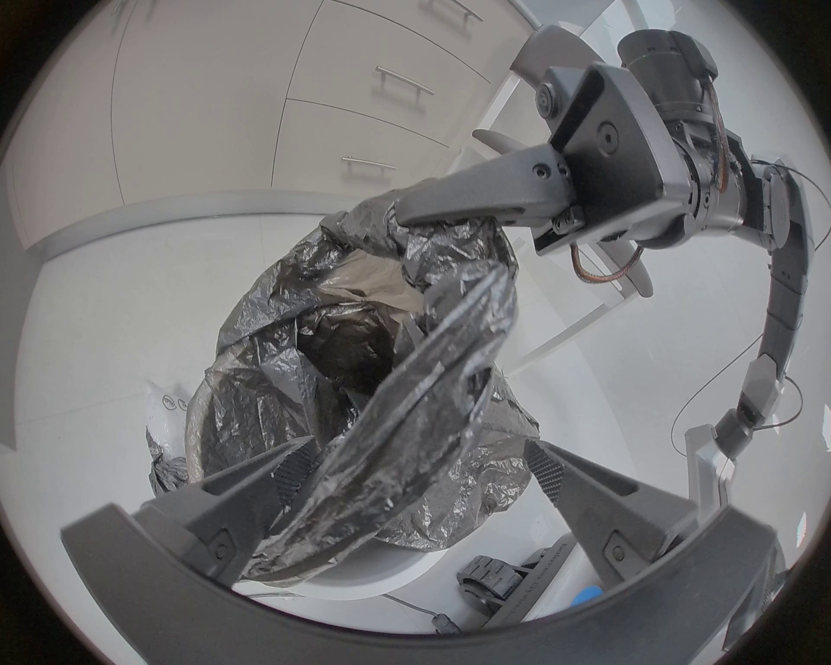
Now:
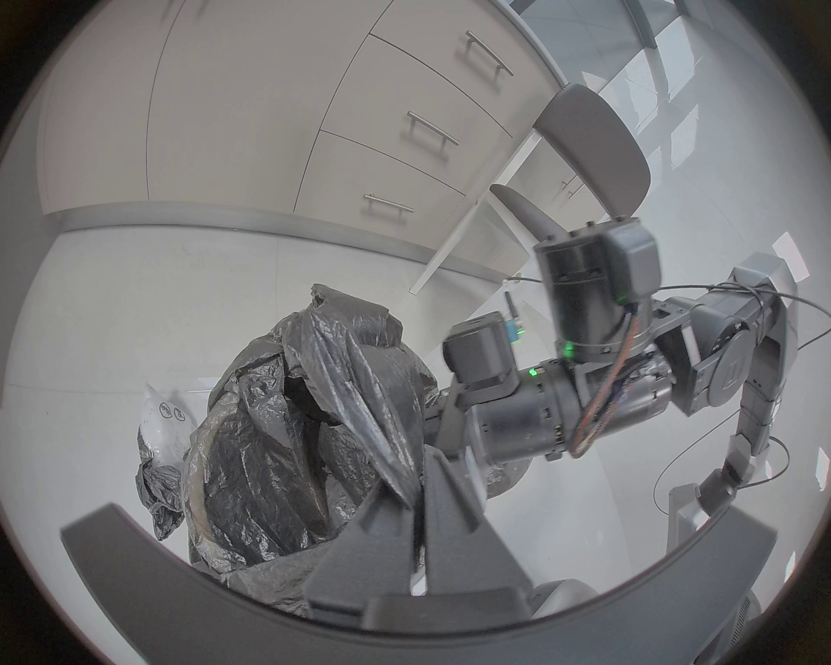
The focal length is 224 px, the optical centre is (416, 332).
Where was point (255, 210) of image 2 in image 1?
[232, 192]
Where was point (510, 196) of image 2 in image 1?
[495, 139]
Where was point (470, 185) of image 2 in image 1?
[452, 135]
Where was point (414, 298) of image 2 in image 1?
hidden
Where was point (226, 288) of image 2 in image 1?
[214, 274]
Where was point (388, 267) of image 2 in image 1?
hidden
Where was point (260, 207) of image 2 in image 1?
[237, 188]
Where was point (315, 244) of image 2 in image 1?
[299, 217]
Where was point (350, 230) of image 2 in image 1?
[332, 198]
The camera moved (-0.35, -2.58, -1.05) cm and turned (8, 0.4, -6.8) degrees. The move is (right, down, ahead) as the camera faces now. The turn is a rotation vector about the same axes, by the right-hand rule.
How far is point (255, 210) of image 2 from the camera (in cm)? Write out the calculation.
Match in image 1: (232, 192)
Lens distortion: too large to triangulate
Depth by eye ~ 45.0 cm
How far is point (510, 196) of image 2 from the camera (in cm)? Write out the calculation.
Match in image 1: (495, 139)
Lens distortion: too large to triangulate
Depth by eye ~ 36.4 cm
